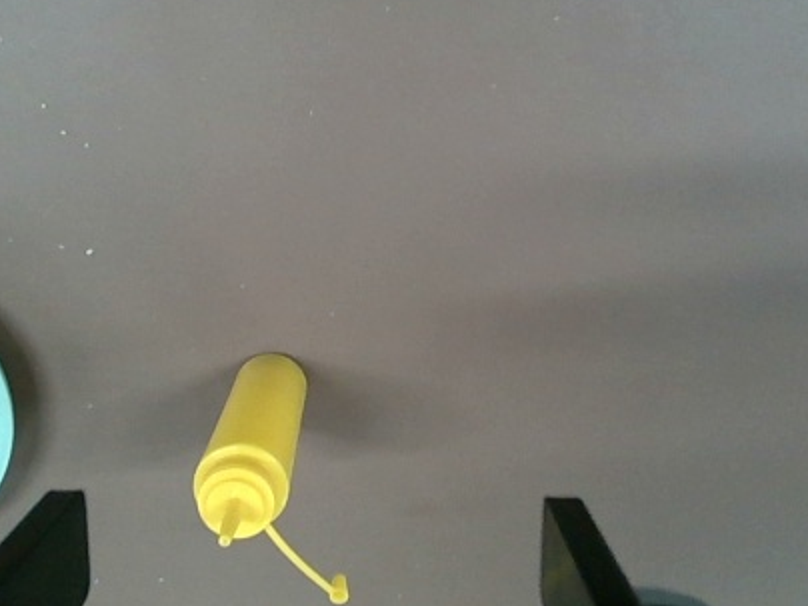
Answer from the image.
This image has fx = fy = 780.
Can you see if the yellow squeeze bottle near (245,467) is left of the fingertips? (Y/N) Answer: Y.
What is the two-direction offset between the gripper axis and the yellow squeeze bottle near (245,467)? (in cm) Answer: Left by 4.9 cm / down by 8.0 cm.
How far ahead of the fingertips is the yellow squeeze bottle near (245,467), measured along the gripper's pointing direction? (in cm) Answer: 20.5 cm.
